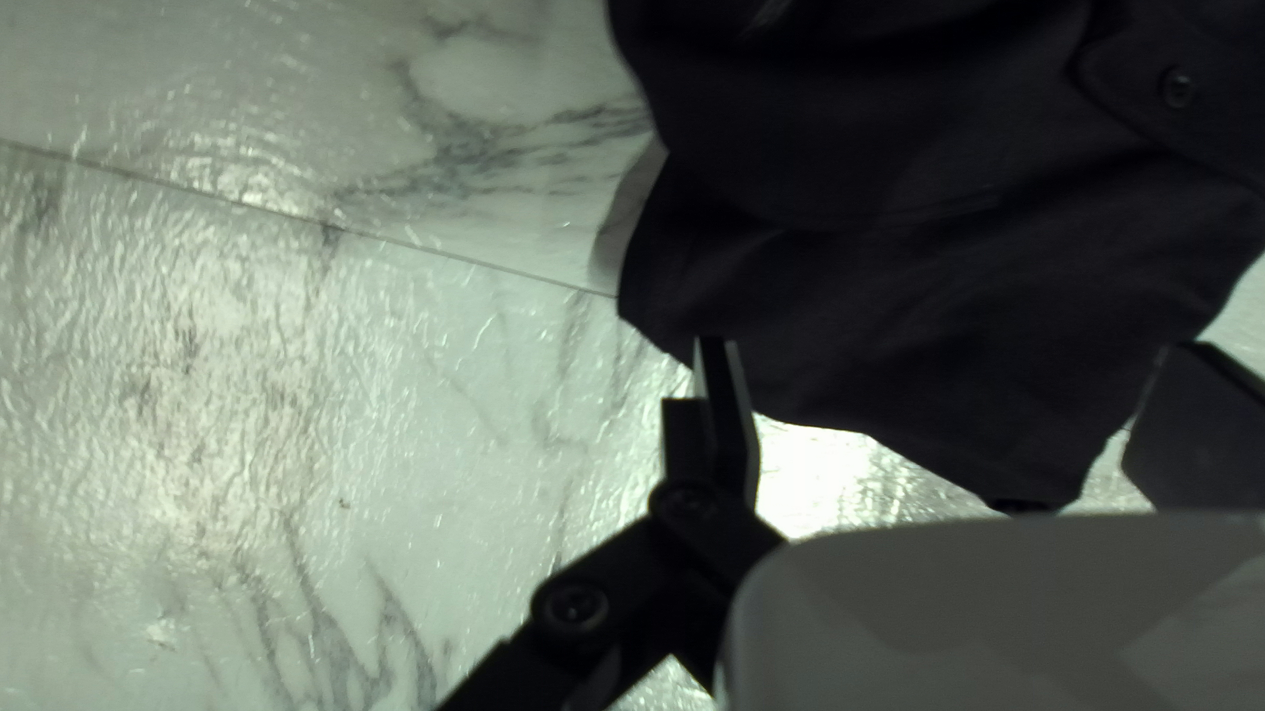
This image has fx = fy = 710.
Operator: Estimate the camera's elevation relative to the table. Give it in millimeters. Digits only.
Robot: 244
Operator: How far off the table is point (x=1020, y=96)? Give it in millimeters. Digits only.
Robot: 23
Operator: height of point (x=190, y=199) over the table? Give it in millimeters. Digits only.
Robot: 0
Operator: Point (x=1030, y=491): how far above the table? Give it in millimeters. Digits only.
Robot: 16
